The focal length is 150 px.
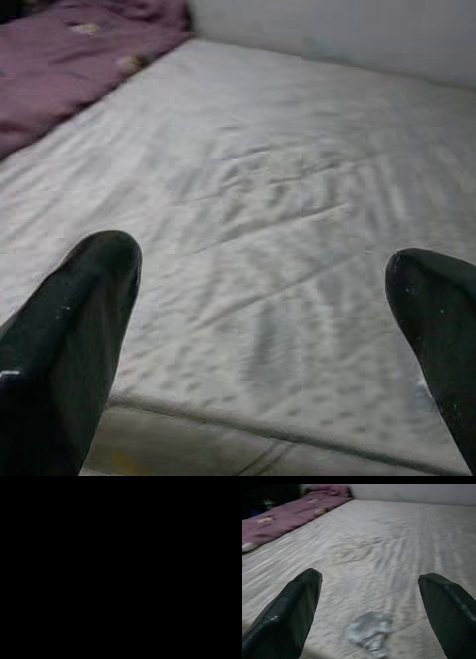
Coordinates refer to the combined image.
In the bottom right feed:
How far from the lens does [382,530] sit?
771mm

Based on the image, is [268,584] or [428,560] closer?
[268,584]

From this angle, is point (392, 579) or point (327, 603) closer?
point (327, 603)

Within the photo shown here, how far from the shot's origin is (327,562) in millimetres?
541

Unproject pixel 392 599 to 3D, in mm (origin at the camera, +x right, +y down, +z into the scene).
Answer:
(86, 76, 389)

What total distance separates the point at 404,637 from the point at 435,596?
0.261 metres

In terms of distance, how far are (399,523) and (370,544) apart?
32.1cm

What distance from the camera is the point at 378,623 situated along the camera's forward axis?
1.096 ft

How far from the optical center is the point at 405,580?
1.478ft

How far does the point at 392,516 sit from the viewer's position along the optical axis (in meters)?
0.943

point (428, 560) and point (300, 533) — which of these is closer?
point (428, 560)

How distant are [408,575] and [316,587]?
41.9 centimetres

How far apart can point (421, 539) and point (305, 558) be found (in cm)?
51.1

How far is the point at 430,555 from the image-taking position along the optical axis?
567 millimetres

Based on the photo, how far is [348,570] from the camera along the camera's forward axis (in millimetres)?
498

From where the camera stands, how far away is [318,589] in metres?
0.095

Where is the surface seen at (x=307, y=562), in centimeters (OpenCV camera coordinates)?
(-19.0, -3.1, 54.8)
